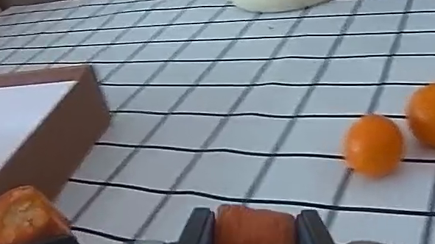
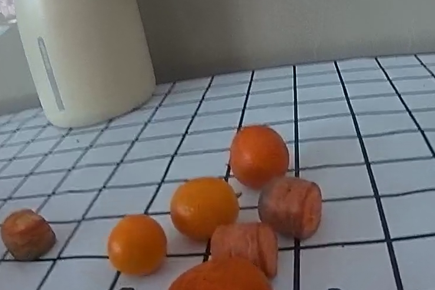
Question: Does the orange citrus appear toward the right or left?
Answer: left

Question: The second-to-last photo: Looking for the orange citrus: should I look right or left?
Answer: right

